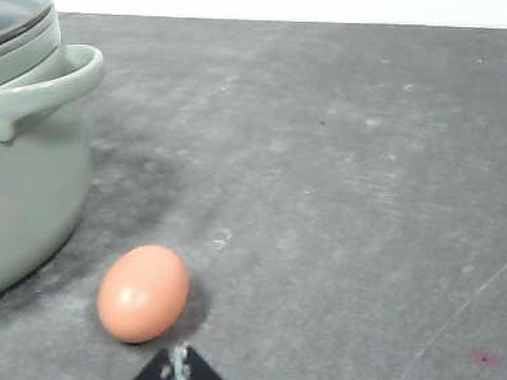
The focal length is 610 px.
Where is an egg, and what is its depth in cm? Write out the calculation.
Position in the image: (142, 292)
Endpoints: (107, 330), (179, 257)
Span in pixels = √((179 - 107)² + (330 - 257)²) = 103 px
Real span ≈ 5.3 cm
Distance = focal length × real span / span in pixels = 610 × 5.3 / 103 = 31.4 cm
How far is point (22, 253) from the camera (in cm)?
32.4
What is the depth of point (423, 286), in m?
0.329
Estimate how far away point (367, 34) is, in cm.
68.7
